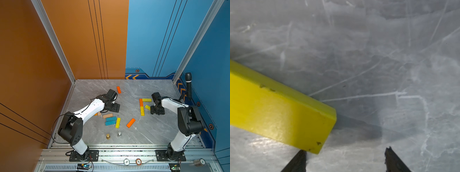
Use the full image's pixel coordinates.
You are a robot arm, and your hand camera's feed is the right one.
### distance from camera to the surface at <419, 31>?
85 mm.

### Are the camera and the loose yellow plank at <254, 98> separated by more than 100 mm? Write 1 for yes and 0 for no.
0

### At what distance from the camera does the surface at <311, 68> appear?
81 mm.

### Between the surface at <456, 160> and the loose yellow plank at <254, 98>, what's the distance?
194 mm.

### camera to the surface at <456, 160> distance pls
124 mm.

